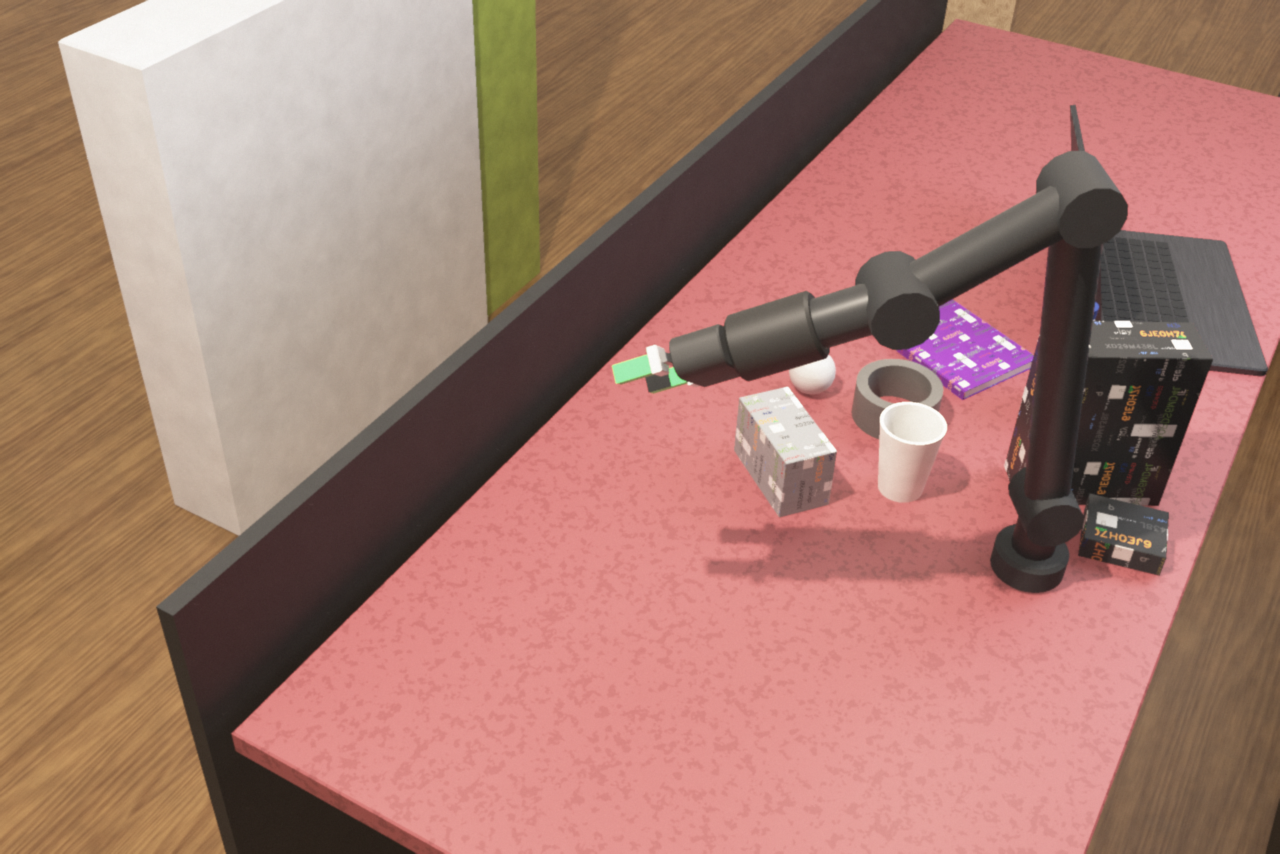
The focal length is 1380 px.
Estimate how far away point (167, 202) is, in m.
2.235
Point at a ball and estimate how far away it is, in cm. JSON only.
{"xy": [814, 376], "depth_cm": 166.0}
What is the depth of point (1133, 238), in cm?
198.2
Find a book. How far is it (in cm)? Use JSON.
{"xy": [969, 353], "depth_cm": 175.1}
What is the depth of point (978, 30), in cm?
255.4
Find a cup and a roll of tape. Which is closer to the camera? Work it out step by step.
Cup: at (907, 458), depth ≈ 150.0 cm
Roll of tape: at (892, 384), depth ≈ 168.8 cm
Compare the depths: 150.0 < 168.8
Closer to the camera: cup
